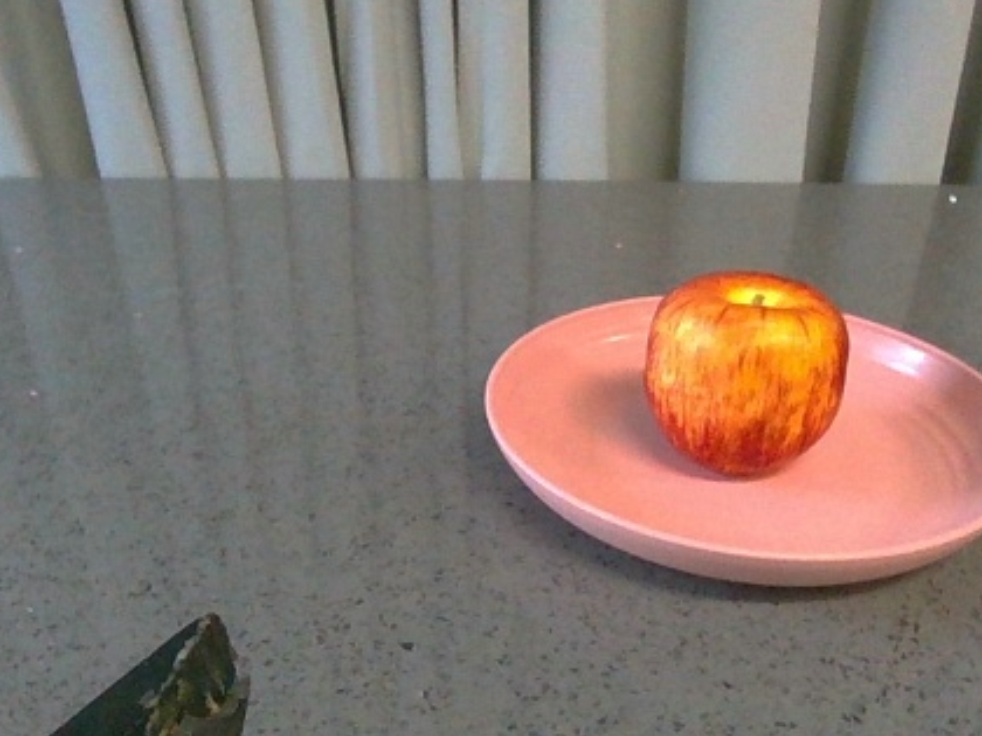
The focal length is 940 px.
**If you covered the right half of this photo with your hand, would most of the apple still be visible?**
no

**Which way must the camera pan, left or right, for the apple to arrive at the middle of the frame?**
right

